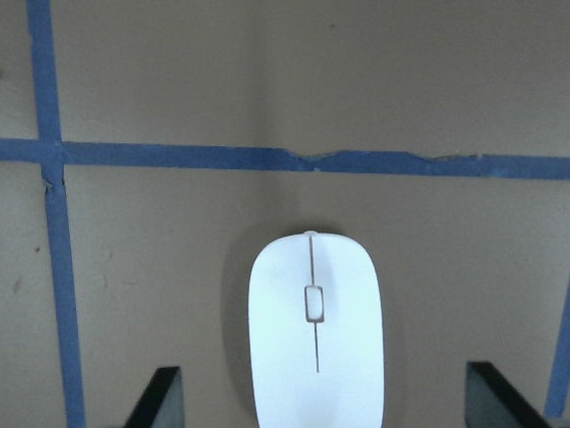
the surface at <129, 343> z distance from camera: 0.228 m
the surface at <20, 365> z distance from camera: 0.234 m
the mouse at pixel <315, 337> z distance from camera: 0.198 m
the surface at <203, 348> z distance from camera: 0.228 m
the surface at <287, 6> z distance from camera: 0.188 m
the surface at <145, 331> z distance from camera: 0.226 m
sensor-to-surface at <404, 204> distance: 0.207 m
